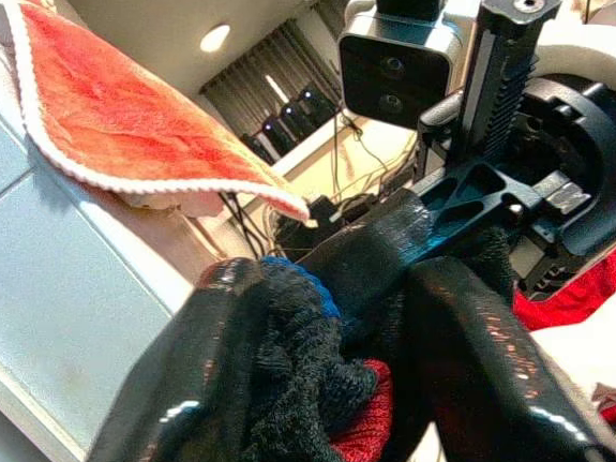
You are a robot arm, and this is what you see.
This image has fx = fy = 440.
lens-to-sock seen at x=300, y=390 distance	7.5cm.
camera proximity the point at x=395, y=225 vs the point at x=70, y=116	The point at x=395, y=225.
closest to lens, the point at x=352, y=415 or the point at x=130, y=268	The point at x=352, y=415.
